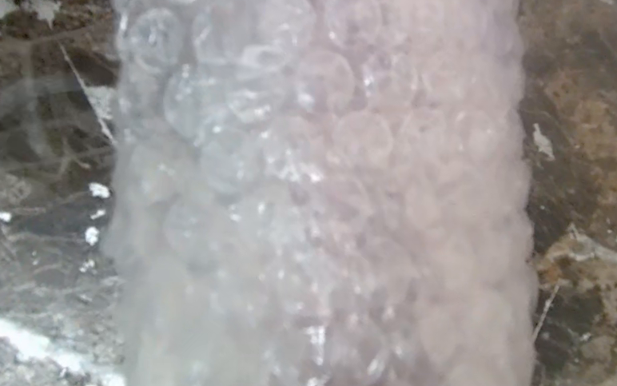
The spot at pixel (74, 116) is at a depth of 5.7 in.
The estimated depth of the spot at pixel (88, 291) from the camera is 5.7 in.
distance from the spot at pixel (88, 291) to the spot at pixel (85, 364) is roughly 0.7 in
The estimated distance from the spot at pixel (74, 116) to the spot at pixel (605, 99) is 5.6 in.
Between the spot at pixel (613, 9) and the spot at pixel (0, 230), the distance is 6.7 in.
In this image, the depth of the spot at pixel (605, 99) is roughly 5.5 in.
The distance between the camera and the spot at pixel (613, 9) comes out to 5.5 in.
